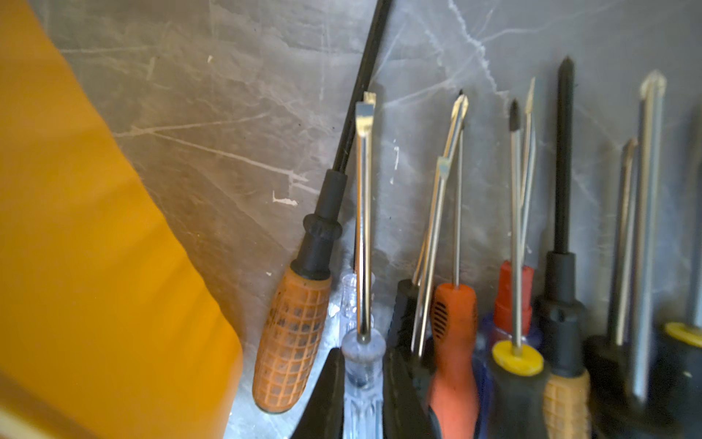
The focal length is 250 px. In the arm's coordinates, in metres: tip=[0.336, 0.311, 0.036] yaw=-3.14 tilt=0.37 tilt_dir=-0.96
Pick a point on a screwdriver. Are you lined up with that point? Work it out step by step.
Screwdriver: at (291, 337)
Going straight down, the gripper lands at: (358, 361)
Gap right in the picture ≈ -0.029 m
Gap up in the picture ≈ 0.003 m
Picture right, in the arm's axes = (cos(yaw), sin(yaw)) = (cos(-3.14), sin(-3.14)) = (-1.000, -0.002)
Picture up, in the arm's axes = (-sin(yaw), cos(yaw)) = (0.002, -1.000)
Move = gap right · picture right + gap up · picture up = -0.029 · (-1.000, -0.002) + 0.003 · (0.002, -1.000) = (0.029, -0.003) m
New position = tip + move = (0.336, 0.311) + (0.029, -0.003) = (0.365, 0.308) m
Distance to move = √(0.029² + (-0.003)²) = 0.029 m
Lined up (within 0.02 m)? 0.029 ≥ 0.02, so no
